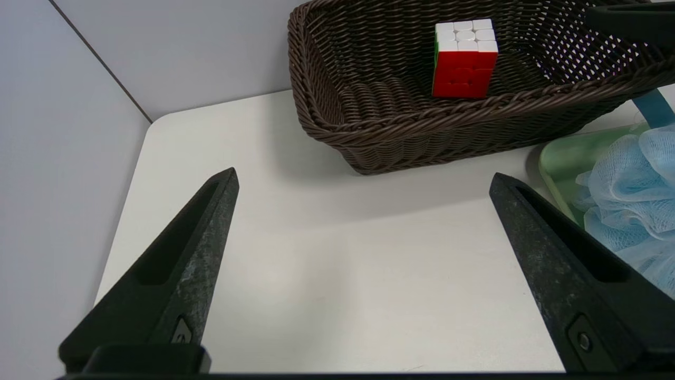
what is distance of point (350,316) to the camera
approximately 10.7 inches
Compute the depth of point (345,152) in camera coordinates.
approximately 11.9 inches
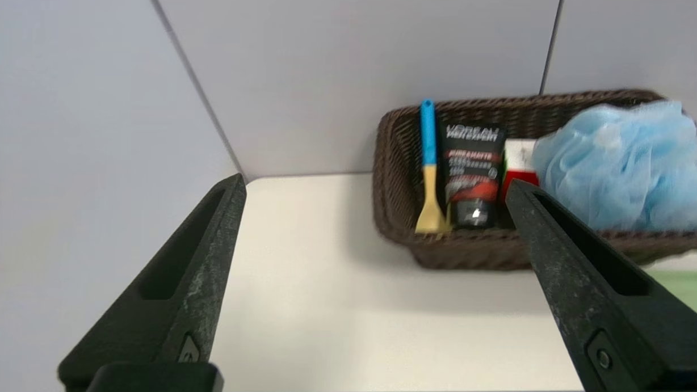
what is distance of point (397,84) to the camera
approximately 16.7 inches
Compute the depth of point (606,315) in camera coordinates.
approximately 2.9 inches
